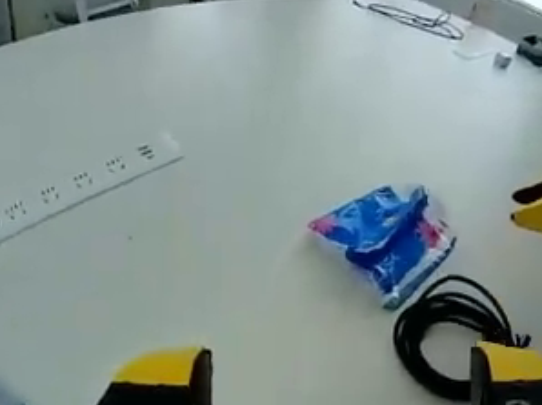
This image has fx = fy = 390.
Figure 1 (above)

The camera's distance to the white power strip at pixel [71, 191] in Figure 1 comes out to 37cm.
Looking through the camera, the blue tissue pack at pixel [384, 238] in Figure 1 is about 34cm away.
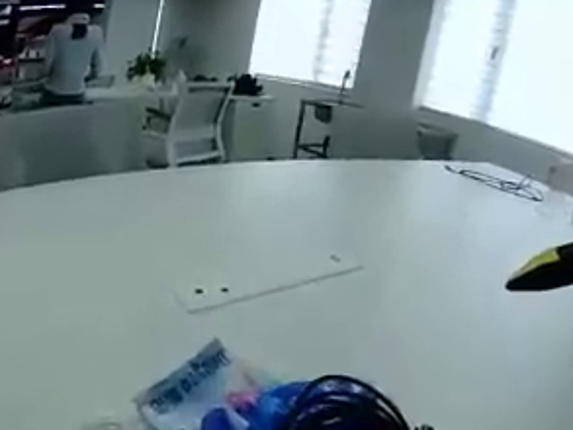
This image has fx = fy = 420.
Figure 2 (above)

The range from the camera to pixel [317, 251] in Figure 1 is 36cm.
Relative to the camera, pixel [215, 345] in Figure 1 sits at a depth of 27cm.
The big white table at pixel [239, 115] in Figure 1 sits 52cm from the camera.
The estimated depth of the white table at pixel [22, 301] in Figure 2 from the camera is 43cm.
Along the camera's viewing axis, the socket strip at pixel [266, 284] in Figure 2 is 54cm out.
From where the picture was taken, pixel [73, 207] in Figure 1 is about 36cm away.
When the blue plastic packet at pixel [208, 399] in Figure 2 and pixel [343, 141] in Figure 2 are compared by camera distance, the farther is pixel [343, 141] in Figure 2.
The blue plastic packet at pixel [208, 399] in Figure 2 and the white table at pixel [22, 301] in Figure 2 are 29cm apart.
